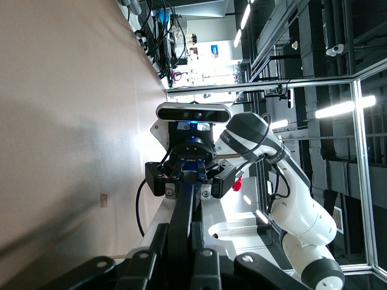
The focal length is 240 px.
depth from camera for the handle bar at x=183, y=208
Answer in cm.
about 16.1 centimetres
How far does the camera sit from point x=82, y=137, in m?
about 0.355 metres
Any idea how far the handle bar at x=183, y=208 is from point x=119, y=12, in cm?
about 61.6 centimetres
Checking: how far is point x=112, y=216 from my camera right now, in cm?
about 44.0 centimetres
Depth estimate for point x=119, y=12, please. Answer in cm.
about 59.9 centimetres
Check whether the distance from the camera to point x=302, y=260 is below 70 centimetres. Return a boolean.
true
